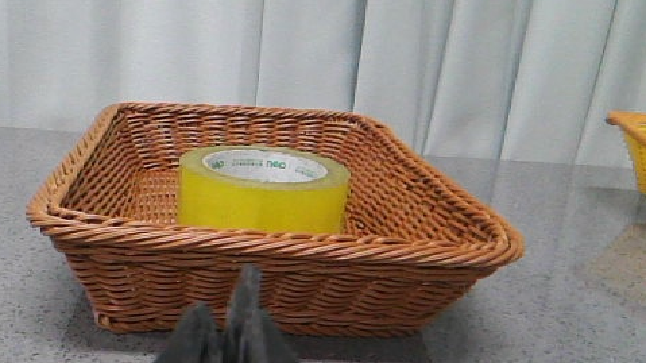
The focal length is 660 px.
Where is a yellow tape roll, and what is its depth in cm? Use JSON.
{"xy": [250, 188], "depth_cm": 38.0}
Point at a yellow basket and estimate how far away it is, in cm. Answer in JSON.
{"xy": [642, 128], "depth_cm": 63.6}
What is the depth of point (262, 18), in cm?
74.3
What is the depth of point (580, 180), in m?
0.741
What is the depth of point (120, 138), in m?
0.567
